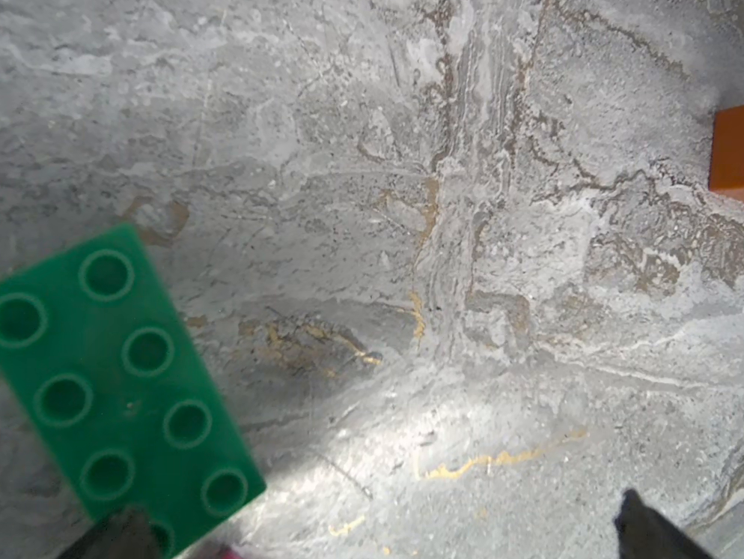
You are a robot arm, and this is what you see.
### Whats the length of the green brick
2.4 in

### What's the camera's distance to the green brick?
3.8 in

